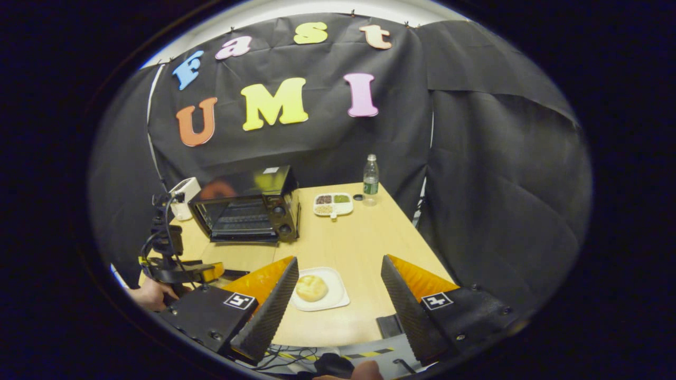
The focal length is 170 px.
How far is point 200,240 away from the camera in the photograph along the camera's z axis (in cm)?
48.3

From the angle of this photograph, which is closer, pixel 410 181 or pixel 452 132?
pixel 452 132

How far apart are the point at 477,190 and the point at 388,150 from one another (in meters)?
0.577

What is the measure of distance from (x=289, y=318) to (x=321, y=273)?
0.172 metres

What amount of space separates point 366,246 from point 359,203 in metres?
0.244

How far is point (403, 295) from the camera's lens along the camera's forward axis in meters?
0.084

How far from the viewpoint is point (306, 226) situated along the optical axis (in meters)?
0.583

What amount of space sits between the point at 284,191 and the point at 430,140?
0.962 metres

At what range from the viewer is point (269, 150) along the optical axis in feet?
2.751

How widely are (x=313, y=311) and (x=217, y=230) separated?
43.7 centimetres

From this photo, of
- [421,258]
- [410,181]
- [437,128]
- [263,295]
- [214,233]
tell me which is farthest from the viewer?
[410,181]

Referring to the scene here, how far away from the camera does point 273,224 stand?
476 mm

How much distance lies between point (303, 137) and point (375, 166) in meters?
0.456

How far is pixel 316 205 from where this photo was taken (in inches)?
26.24

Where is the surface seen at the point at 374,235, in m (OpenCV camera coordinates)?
(0.115, 0.151, 0.525)

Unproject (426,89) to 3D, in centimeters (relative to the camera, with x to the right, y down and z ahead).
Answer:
(57.5, -77.2, 78.6)

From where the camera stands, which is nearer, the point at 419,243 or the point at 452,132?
the point at 419,243

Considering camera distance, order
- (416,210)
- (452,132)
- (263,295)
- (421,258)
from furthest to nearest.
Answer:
(416,210) → (452,132) → (421,258) → (263,295)

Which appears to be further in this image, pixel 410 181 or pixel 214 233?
pixel 410 181

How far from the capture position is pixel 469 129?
62.5 cm

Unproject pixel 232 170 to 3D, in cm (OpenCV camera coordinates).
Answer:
(-61.2, -15.6, 82.2)

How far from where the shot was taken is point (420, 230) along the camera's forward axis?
3.820ft

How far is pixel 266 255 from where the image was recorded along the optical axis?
0.461 metres
